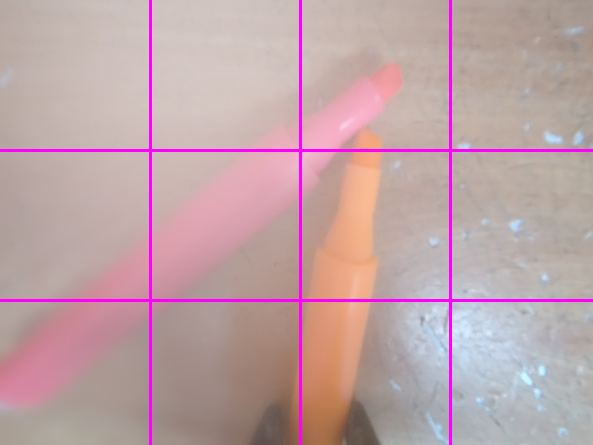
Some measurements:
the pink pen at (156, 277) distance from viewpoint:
7.9 cm
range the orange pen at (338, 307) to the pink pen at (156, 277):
4.3 cm
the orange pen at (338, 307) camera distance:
7.5 cm
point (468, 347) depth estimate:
8.9 cm
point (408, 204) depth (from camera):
8.2 cm
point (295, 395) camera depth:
8.4 cm
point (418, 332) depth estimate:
8.9 cm
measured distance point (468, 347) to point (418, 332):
1.5 cm
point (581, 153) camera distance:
7.7 cm
